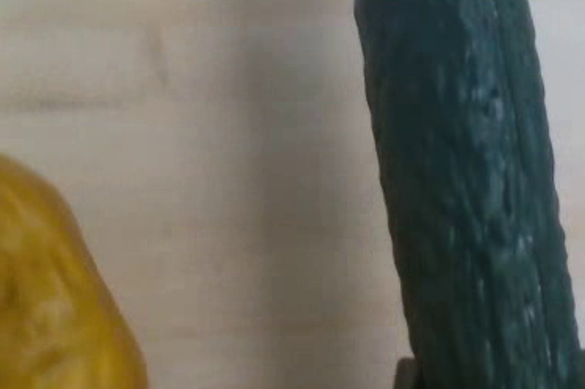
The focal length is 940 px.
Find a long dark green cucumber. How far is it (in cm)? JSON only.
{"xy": [452, 72], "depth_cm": 15.5}
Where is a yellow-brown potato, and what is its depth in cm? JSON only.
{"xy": [3, 353], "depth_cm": 19.2}
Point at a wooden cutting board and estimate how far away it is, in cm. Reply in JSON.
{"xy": [157, 52], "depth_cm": 27.6}
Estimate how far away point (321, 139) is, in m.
0.275
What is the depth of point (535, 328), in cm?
15.1
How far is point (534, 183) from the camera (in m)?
0.156
